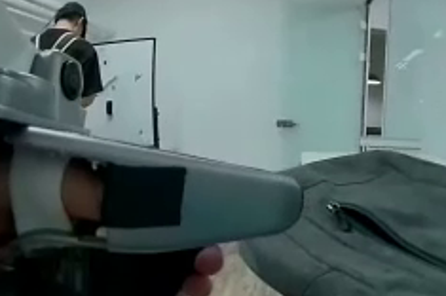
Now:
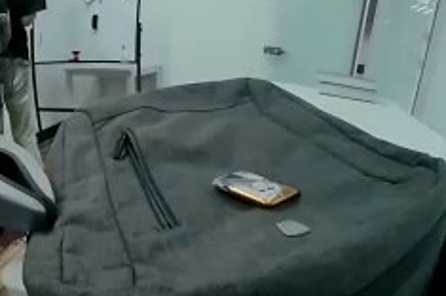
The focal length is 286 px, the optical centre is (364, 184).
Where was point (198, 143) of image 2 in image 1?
[410, 209]
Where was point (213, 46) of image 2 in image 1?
[225, 125]
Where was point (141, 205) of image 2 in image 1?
[428, 269]
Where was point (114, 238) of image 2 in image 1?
out of view
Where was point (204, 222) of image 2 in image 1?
out of view
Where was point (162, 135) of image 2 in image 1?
[381, 205]
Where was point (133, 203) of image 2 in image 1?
[420, 269]
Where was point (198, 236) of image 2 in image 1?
out of view
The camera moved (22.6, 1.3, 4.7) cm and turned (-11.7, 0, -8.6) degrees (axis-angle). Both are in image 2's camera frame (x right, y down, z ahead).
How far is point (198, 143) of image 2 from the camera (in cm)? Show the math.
Same point in image 1: (410, 209)
Lens distortion: too large to triangulate
Depth by eye ≈ 27.4 cm
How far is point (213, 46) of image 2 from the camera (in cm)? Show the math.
Same point in image 1: (225, 125)
Lens distortion: too large to triangulate
Depth by eye ≈ 255.6 cm
